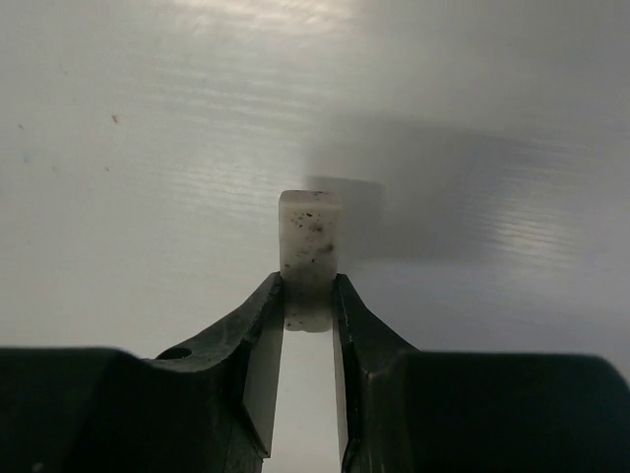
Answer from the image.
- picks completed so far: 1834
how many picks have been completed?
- 1834 picks
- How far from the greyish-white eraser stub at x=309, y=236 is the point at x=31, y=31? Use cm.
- I'd say 12.5 centimetres.
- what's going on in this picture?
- a dark two-fingered gripper has its tips on either side of a small off-white block with dark specks, over a plain pale surface.
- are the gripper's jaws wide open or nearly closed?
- nearly closed
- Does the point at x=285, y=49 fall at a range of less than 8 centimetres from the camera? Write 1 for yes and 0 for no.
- 0
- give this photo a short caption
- gripper with a small speckled block
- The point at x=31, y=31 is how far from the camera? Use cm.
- Roughly 13.8 centimetres.
